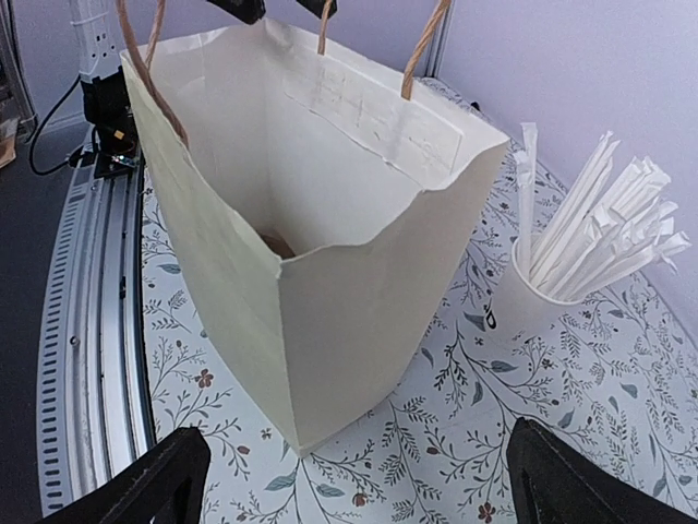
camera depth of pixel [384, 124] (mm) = 192
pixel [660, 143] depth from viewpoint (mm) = 424
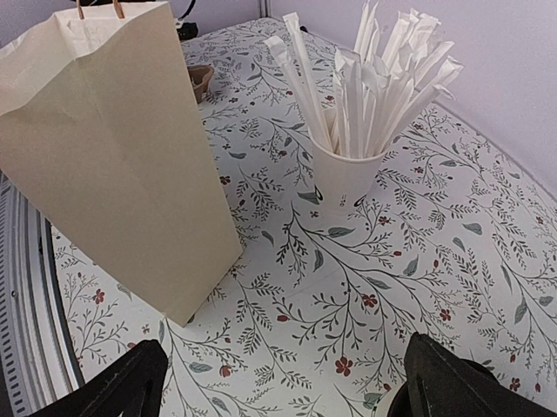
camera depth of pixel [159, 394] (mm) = 91
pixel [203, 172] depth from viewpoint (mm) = 209
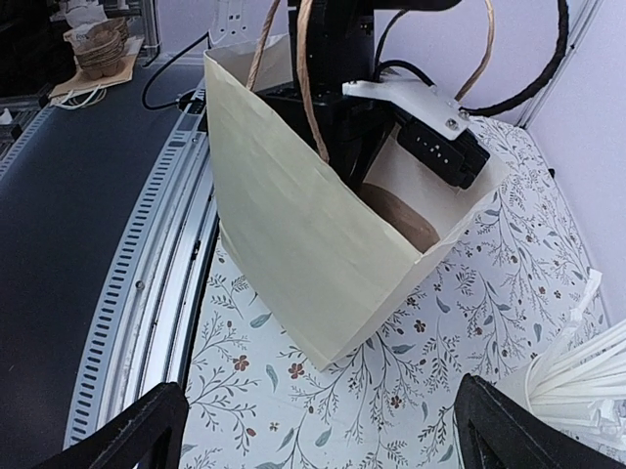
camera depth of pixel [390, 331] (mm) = 398
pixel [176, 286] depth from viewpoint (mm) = 388
